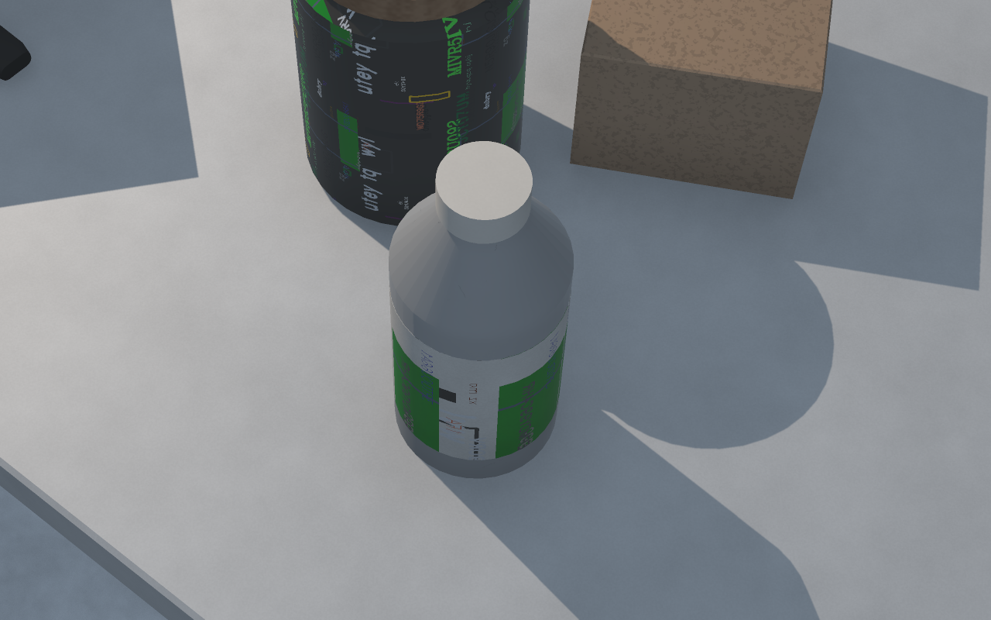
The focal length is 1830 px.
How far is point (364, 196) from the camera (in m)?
0.71
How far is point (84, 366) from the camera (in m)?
0.69
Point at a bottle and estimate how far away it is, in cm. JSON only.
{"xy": [478, 315], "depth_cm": 58.2}
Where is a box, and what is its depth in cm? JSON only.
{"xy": [702, 90], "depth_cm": 69.2}
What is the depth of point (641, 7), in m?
0.70
